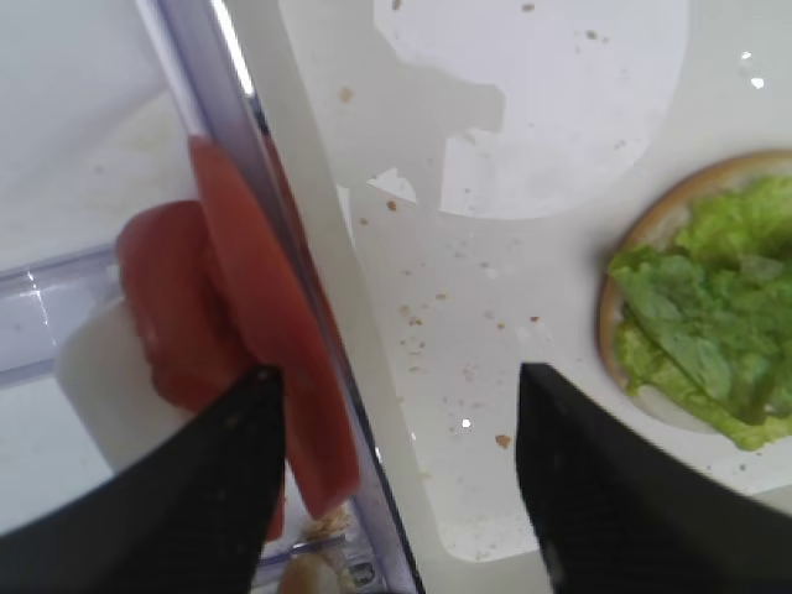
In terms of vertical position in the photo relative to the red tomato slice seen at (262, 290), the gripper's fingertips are further down.
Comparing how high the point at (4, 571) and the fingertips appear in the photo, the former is lower.
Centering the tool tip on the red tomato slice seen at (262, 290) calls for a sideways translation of 0.026 m to the left.
